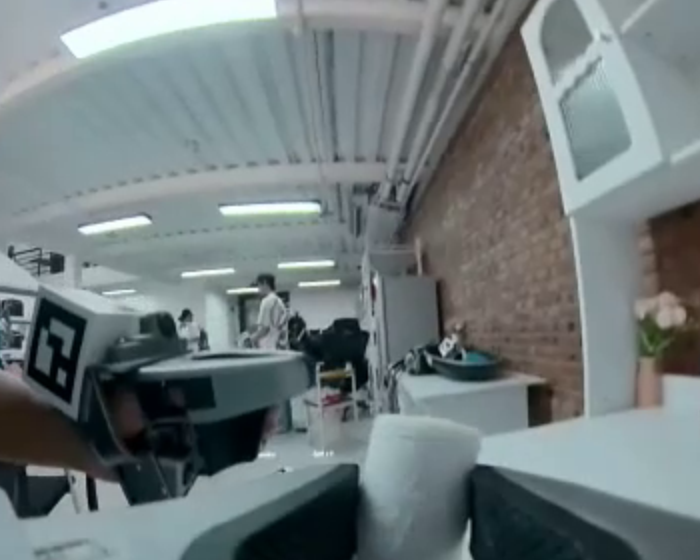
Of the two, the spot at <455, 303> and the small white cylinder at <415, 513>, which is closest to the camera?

small white cylinder at <415, 513>

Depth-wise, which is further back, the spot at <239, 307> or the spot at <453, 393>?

spot at <239, 307>

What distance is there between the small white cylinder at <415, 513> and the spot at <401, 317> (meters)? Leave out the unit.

2.86

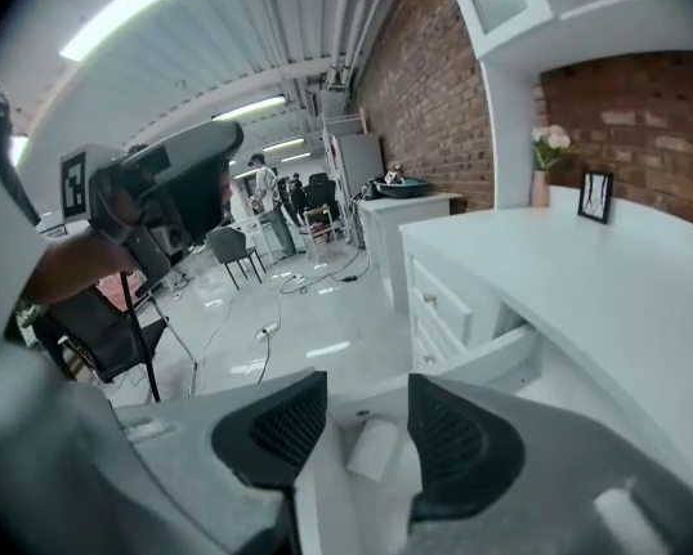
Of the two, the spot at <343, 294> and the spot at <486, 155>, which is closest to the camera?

spot at <486, 155>

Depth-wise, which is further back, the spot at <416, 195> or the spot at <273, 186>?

spot at <273, 186>

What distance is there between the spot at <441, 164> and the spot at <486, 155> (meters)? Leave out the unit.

0.50

